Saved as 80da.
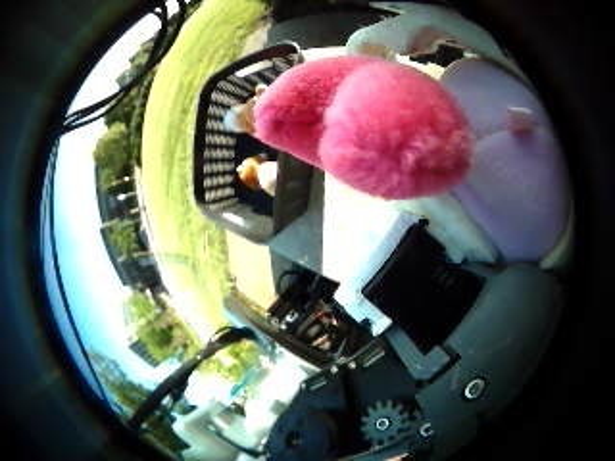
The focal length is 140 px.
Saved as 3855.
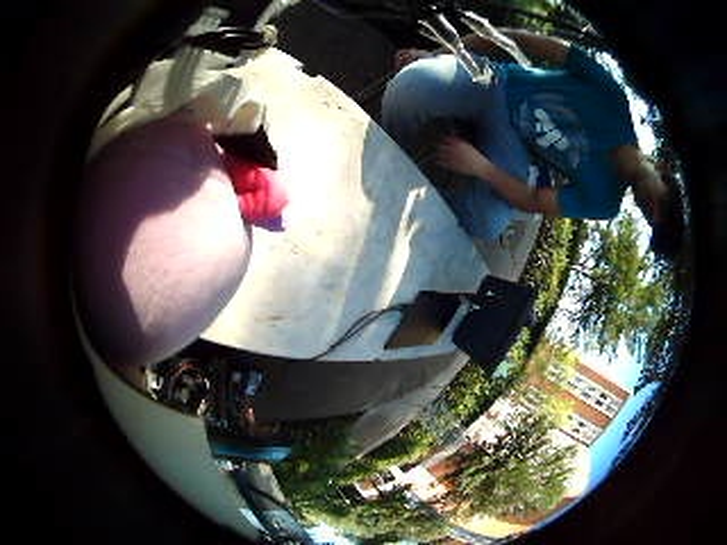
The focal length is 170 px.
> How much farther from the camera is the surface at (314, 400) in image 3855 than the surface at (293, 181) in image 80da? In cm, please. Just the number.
94.3
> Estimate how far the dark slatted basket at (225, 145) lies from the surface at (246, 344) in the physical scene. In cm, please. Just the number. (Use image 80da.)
215.3
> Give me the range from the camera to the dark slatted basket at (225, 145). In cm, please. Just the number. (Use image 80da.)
35.7
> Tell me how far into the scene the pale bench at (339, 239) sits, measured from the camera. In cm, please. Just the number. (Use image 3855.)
34.7
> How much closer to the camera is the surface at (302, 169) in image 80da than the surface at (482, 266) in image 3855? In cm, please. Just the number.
52.5
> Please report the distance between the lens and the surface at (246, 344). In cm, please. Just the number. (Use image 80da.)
146.4
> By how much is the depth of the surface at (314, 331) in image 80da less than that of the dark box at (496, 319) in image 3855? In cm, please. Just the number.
16.8
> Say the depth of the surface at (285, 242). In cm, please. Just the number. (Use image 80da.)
44.2
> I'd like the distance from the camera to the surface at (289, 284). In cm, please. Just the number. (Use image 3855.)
31.9
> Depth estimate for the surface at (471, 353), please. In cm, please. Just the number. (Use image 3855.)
72.6
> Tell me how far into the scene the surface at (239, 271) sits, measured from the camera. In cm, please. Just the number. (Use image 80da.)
174.7
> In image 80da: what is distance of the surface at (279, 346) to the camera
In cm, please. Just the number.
32.7
